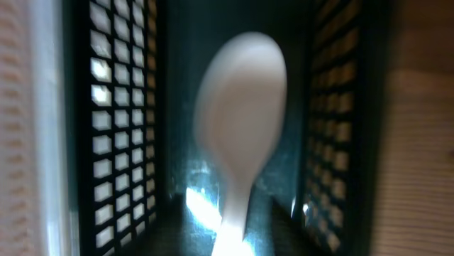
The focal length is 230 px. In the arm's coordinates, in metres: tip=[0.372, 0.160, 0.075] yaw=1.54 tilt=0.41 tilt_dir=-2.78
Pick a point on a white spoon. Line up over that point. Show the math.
White spoon: pixel (240, 106)
Where the gripper would land: (241, 170)
Gap right in the picture ≈ 0.000 m
Gap up in the picture ≈ 0.046 m
Picture right, in the arm's axes = (cos(yaw), sin(yaw)) = (cos(1.54), sin(1.54)) = (0.031, 1.000)
Picture up, in the arm's axes = (-sin(yaw), cos(yaw)) = (-1.000, 0.031)
Move = gap right × picture right + gap up × picture up = 0.000 × (0.031, 1.000) + 0.046 × (-1.000, 0.031) = (-0.046, 0.001) m
New position = tip + move = (0.372, 0.160) + (-0.046, 0.001) = (0.326, 0.161) m
Length of the move = √((-0.046)² + 0.001²) = 0.046 m
Lined up to begin with (within 0.02 m)? 0.046 ≥ 0.02, so no
